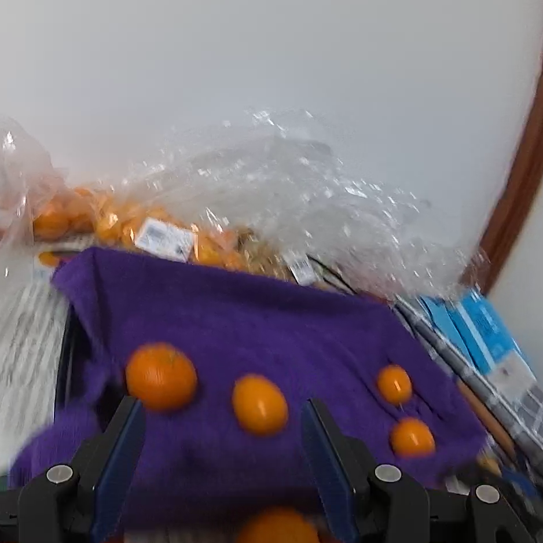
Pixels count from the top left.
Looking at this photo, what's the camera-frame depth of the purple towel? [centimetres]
33.3 cm
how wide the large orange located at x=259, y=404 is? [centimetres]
3.3 cm
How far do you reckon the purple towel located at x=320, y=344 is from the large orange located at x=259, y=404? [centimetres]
14.9 cm
